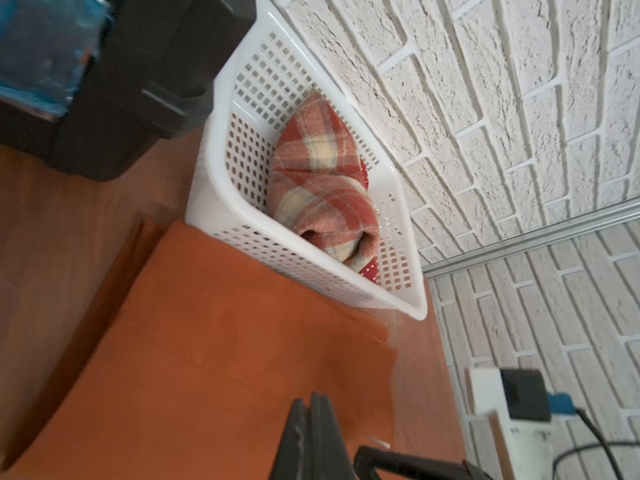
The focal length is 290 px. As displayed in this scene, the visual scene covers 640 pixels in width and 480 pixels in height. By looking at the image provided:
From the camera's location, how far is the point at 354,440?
1.128 feet

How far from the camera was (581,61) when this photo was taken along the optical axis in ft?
1.315

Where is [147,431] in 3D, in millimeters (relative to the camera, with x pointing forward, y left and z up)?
(186, 116, -120)

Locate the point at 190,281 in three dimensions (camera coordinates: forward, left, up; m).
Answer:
(0.244, 0.113, -0.034)

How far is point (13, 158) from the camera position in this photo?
17.7 cm

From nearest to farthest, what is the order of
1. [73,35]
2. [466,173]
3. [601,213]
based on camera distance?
[73,35] → [466,173] → [601,213]

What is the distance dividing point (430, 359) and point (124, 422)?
1.974ft

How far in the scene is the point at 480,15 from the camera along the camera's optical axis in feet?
1.136

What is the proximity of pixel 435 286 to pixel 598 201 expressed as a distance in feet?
1.308

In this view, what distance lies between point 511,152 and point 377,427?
488 millimetres

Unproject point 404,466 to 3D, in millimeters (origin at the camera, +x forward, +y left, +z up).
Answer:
(230, -68, -171)

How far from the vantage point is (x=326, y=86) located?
38.4 centimetres

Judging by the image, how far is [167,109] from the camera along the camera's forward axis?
148mm

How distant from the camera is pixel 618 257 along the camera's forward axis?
2.090ft

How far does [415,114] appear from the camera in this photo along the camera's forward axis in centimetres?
44.8

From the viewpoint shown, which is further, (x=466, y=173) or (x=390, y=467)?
(x=466, y=173)

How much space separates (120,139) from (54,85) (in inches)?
1.44

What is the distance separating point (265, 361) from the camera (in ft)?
0.917

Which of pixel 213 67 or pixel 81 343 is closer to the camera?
pixel 213 67

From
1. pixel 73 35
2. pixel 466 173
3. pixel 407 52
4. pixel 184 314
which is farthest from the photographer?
pixel 466 173

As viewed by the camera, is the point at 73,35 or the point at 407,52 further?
the point at 407,52

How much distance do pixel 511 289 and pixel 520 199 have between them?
23.0cm

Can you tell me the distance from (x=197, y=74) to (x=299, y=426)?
15.2cm
